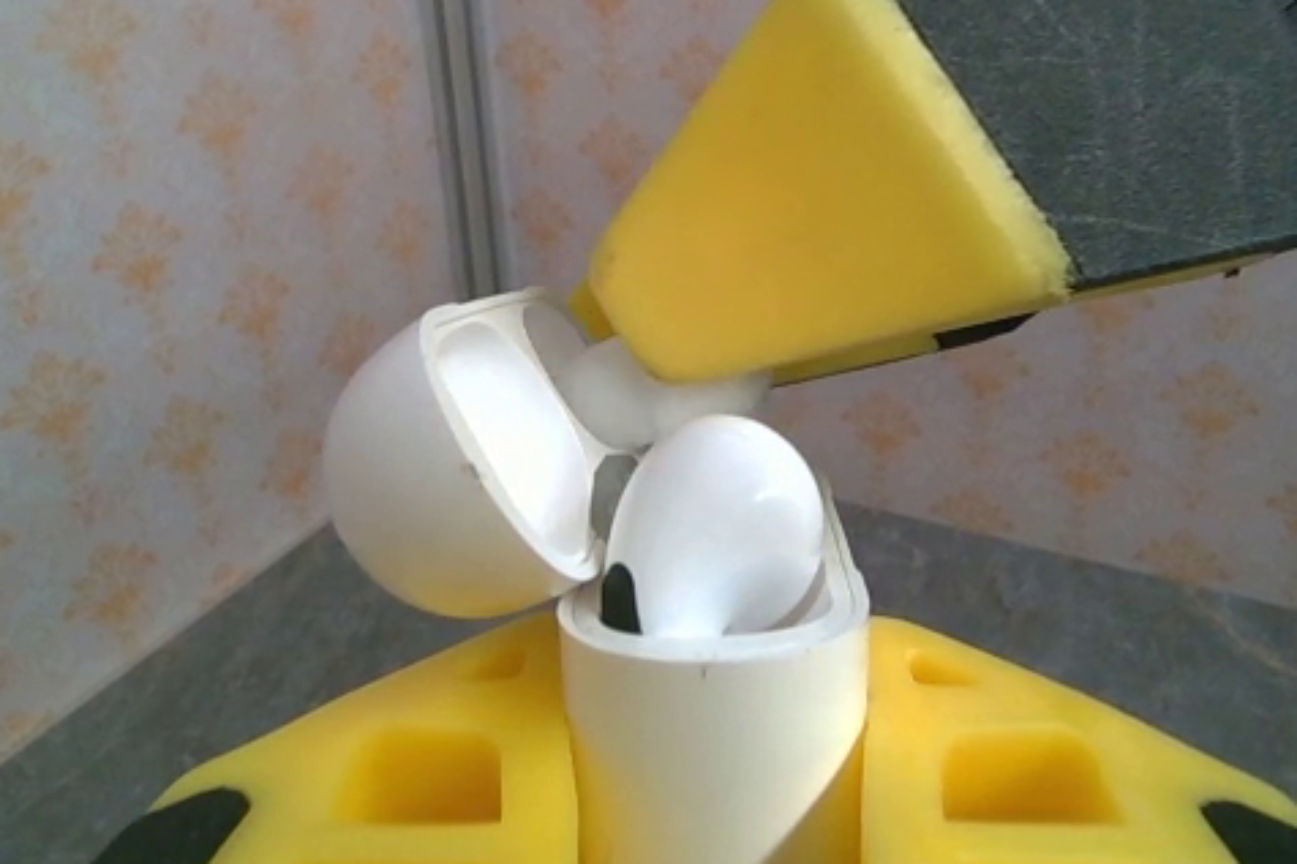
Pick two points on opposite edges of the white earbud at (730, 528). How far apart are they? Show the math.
Real span ≈ 1.4 cm
Edges: (611, 528), (821, 528)
Span in pixels = 821 - 611 = 210 px
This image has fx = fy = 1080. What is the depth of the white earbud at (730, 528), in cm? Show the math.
Distance from the camera = focal length × real span / span in pixels = 1080 × 1.4 / 210 = 7.2 cm
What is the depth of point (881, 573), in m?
0.67
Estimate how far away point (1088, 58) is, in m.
0.08
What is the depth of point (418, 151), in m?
0.81
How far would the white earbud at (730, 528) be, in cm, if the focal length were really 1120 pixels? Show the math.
Distance from the camera = focal length × real span / span in pixels = 1120 × 1.4 / 210 = 7.5 cm
